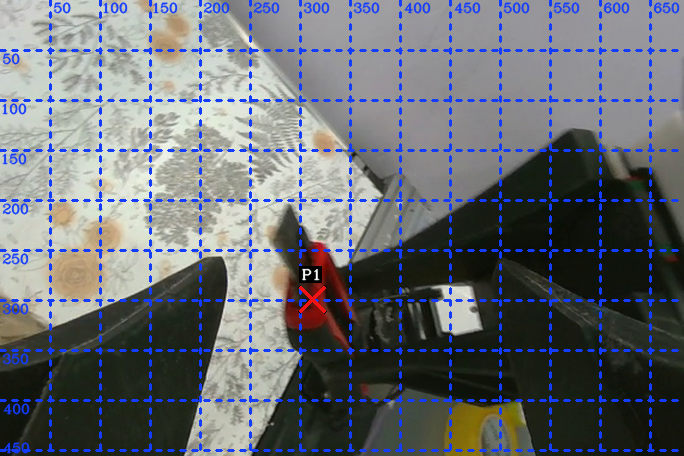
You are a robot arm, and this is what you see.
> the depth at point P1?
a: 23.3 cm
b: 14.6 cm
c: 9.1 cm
b: 14.6 cm
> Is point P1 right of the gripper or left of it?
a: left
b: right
a: left
